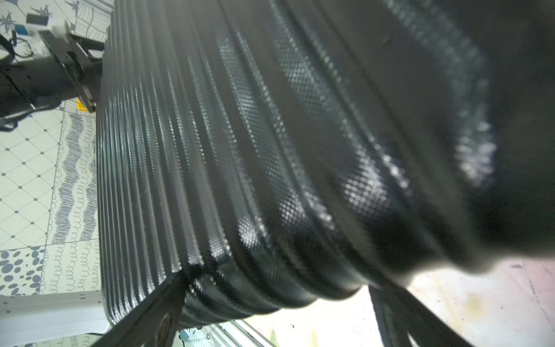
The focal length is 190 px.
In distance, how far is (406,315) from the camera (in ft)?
0.228

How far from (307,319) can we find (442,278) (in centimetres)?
17.9

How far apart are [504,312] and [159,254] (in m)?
0.274

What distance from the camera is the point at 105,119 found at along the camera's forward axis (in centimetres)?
20.3

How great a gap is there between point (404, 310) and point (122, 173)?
18.7cm

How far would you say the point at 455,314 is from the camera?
184 mm

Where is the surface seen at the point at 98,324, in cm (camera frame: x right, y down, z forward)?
(-32.2, 26.1, 35.4)

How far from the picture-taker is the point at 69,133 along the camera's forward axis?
0.562 meters

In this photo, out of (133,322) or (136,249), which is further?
(136,249)

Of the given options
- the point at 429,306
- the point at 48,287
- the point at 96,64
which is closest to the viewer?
the point at 429,306

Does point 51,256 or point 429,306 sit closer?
point 429,306

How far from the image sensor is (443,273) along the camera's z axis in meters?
0.191

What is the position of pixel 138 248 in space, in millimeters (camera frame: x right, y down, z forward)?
(-88, 46, 125)

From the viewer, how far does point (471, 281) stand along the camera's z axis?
0.179 meters

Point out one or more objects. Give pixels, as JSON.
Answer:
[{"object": "shell", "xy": [270, 150]}]

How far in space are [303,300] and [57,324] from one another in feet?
1.542

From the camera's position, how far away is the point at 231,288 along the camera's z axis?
0.087m

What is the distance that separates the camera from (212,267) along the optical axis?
87 millimetres
